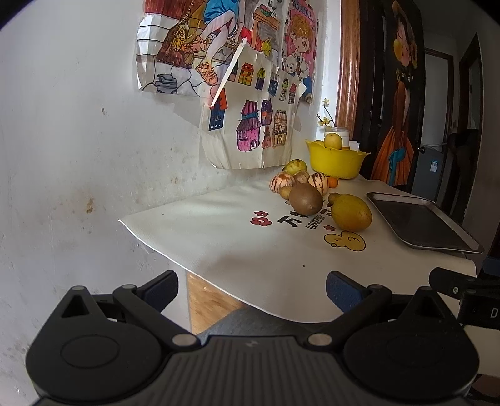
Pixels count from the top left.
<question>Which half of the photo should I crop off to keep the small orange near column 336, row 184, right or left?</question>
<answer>Left.</answer>
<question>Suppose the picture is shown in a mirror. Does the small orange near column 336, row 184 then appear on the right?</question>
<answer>No.</answer>
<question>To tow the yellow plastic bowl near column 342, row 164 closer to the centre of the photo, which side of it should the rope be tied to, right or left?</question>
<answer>Left.</answer>
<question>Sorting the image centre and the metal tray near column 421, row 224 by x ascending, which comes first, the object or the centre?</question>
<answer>The centre.</answer>
